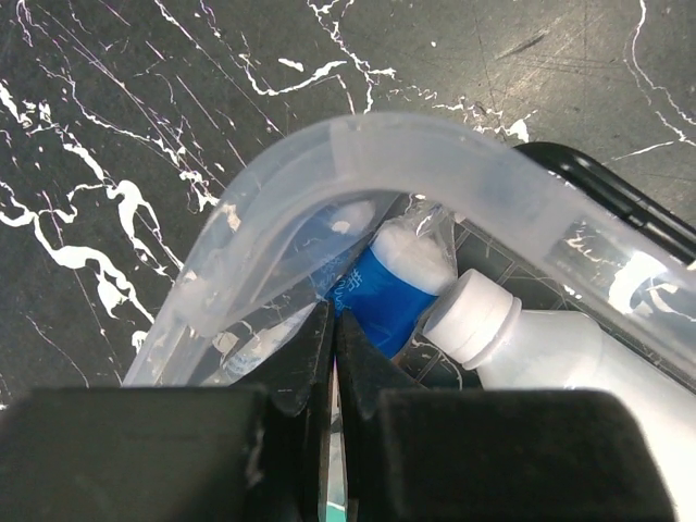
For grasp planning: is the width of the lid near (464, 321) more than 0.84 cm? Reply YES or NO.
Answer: YES
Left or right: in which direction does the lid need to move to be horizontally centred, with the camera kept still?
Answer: left
